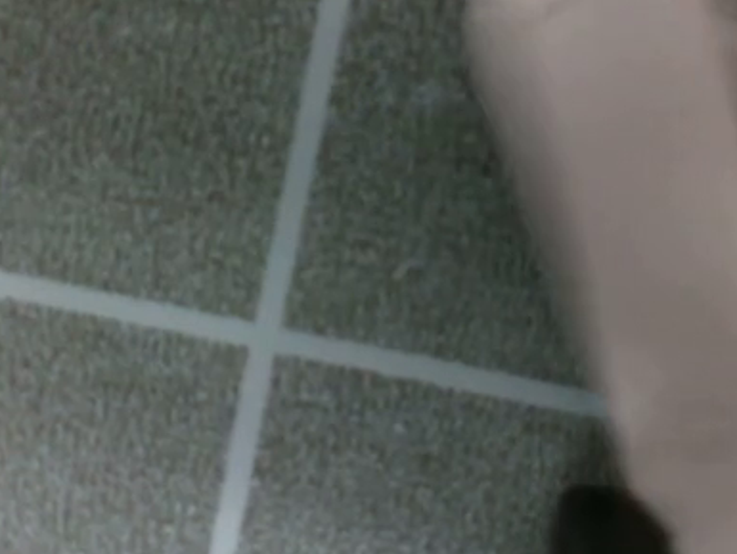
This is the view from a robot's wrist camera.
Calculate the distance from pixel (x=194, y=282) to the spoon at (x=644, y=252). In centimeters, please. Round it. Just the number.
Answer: 5
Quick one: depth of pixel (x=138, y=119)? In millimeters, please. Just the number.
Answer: 121
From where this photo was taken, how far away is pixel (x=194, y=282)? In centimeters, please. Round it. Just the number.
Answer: 12
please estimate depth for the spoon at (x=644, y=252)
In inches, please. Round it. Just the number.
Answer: 5
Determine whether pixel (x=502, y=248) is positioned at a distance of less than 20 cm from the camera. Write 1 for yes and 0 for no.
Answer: 1
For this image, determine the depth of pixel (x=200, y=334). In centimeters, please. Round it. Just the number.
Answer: 12
